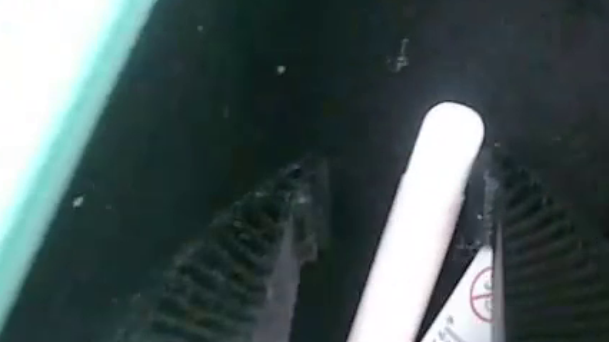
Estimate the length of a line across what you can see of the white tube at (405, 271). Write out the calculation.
Actual size ≈ 1.3 cm
Opposite edges: (375, 258), (434, 283)
Size in pixels = sqrt((434 - 375)^2 + (283 - 258)^2) = 64 px
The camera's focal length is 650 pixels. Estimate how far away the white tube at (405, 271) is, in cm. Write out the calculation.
Depth = focal length * actual size / size in pixels = 650 * 1.3 / 64 = 13.2 cm
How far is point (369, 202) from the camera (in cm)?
13.0
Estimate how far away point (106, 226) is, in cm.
13.0
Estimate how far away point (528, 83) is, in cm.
12.6
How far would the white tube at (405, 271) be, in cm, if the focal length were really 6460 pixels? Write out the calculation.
Depth = focal length * actual size / size in pixels = 6460 * 1.3 / 64 = 131.2 cm
